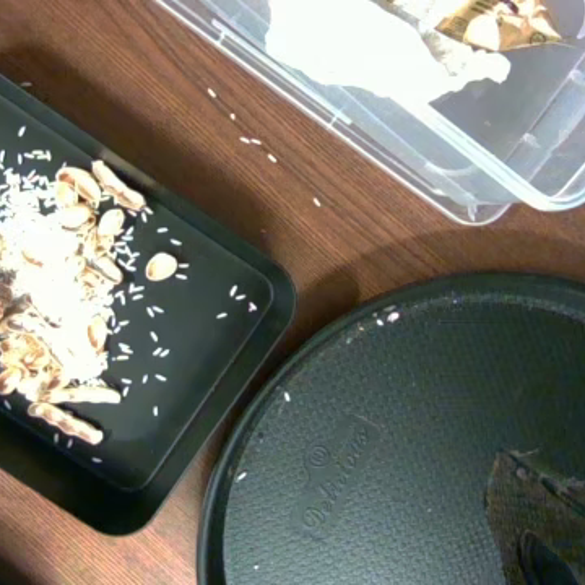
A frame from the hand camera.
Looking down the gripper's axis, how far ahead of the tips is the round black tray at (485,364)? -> 8.3 inches
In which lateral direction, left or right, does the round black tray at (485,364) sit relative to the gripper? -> Right
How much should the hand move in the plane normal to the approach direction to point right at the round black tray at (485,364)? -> 6.3 inches right, 4.6 inches down
